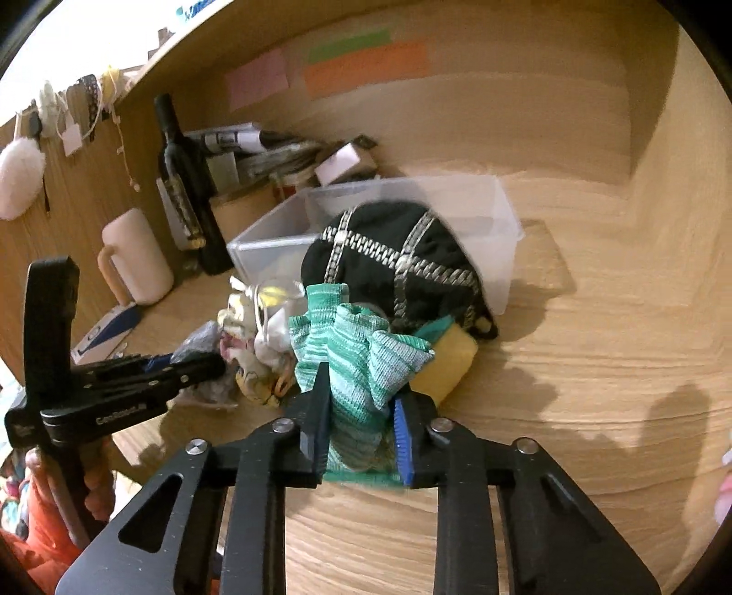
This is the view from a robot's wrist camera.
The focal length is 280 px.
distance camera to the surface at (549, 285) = 21.8 cm
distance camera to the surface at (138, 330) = 31.8 cm
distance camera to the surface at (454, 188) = 29.0 cm
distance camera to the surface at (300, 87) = 36.2 cm
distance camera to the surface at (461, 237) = 17.4 cm
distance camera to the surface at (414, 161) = 39.2 cm
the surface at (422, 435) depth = 7.4 cm
